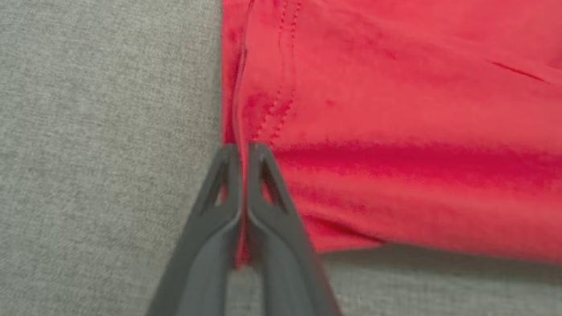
is the point at column 66, row 191 nearer to camera compared to the point at column 484, row 253
Write 1 for yes and 0 for no. Answer: 1
Which lies at the greater depth: the point at column 192, row 4 or the point at column 138, row 72? Reply in plain English. Answer: Between the point at column 192, row 4 and the point at column 138, row 72, the object deeper in the scene is the point at column 192, row 4.
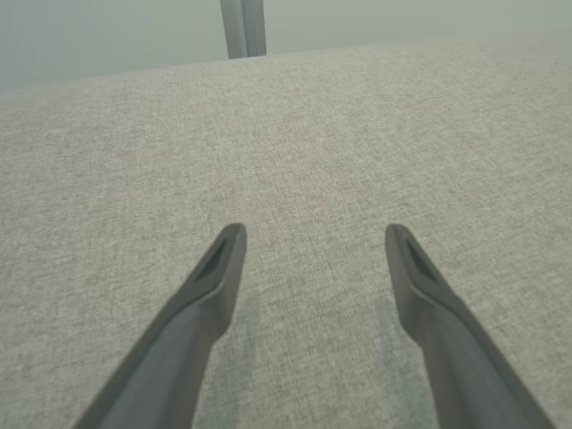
is the point at column 375, row 207 nearer to camera compared to the point at column 6, row 101
Write 1 for yes and 0 for no. Answer: 1
Which lies at the greater depth: the point at column 282, row 45 or the point at column 388, row 372? Reply in plain English. Answer: Between the point at column 282, row 45 and the point at column 388, row 372, the object deeper in the scene is the point at column 282, row 45.
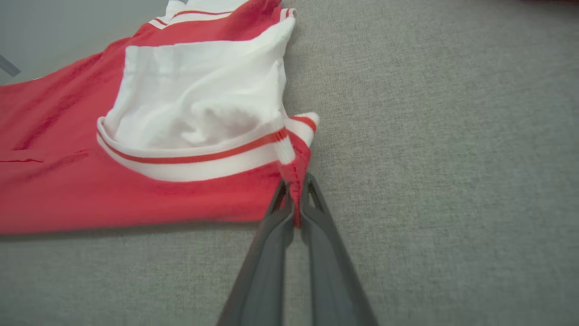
is the point at column 196, row 159 nearer to camera compared to the point at column 308, row 217
Write 1 for yes and 0 for no. Answer: 0
Which lies at the greater depth: the point at column 123, row 189 or the point at column 438, row 288? Reply in plain English. Answer: Between the point at column 123, row 189 and the point at column 438, row 288, the object deeper in the scene is the point at column 123, row 189.
